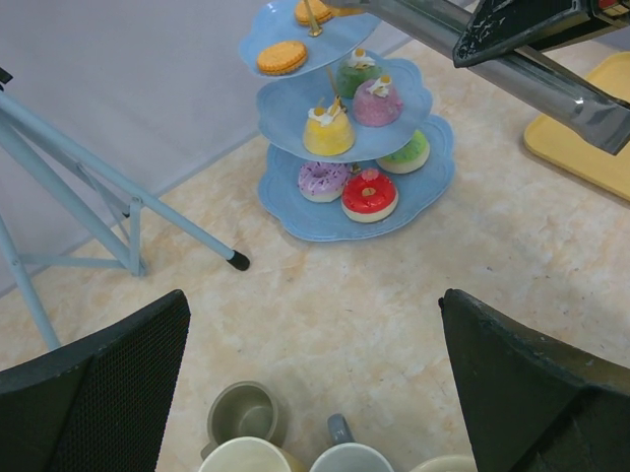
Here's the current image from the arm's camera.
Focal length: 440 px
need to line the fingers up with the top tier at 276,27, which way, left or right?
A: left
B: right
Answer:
A: left
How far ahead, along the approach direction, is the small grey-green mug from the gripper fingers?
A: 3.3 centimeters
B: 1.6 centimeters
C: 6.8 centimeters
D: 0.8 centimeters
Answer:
C: 6.8 centimeters
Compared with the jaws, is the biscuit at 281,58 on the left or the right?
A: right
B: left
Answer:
B: left
